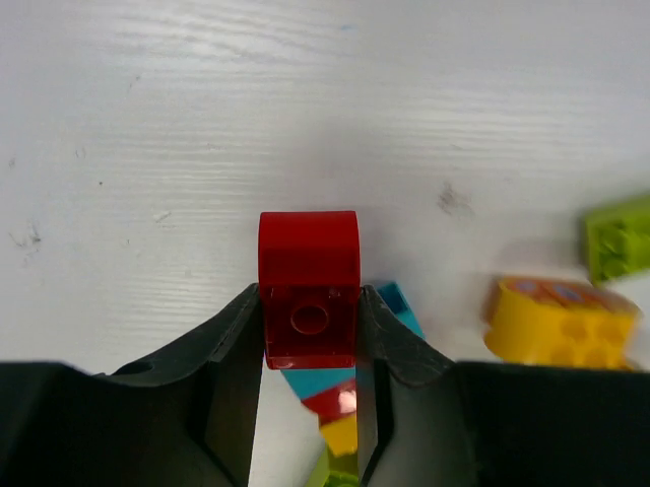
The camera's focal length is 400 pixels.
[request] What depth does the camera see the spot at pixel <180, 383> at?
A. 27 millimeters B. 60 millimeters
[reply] B.
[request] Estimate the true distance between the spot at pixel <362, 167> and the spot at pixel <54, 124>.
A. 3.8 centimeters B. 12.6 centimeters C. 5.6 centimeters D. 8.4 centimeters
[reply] B.
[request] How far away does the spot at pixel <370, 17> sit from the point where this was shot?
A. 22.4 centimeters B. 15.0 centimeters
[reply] B.
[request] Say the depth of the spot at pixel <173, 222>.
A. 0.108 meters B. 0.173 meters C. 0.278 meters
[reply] B.
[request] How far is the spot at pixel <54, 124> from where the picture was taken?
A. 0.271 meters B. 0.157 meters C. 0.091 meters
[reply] B.
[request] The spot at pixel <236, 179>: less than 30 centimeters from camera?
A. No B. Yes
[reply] B.
